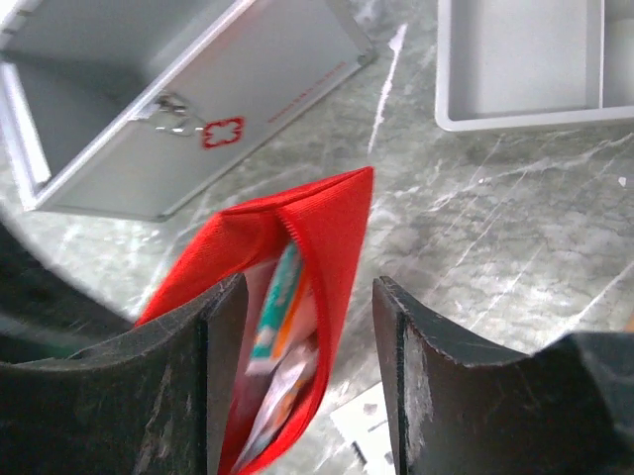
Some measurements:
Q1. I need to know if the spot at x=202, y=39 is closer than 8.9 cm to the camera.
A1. No

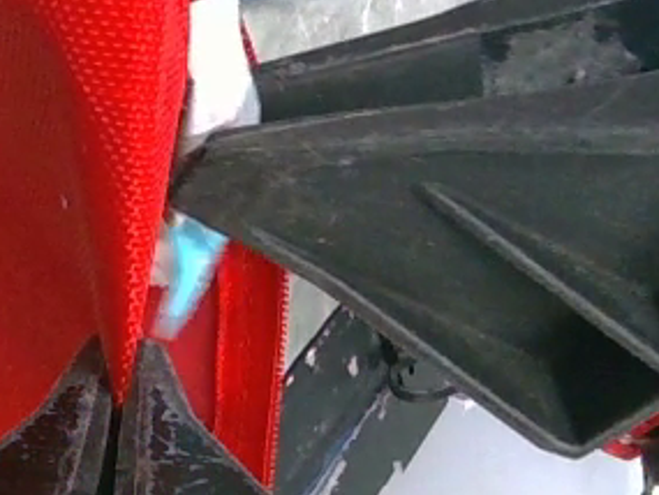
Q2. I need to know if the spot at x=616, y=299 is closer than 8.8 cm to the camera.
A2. No

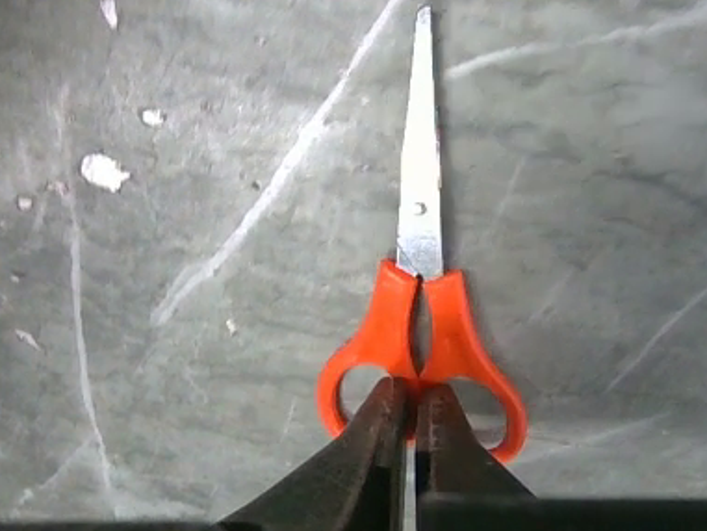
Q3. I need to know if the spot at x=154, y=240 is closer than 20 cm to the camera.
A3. Yes

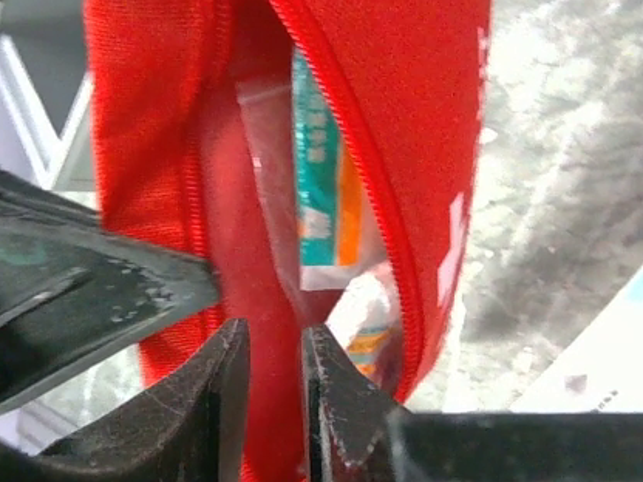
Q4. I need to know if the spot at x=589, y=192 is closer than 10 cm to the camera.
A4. No

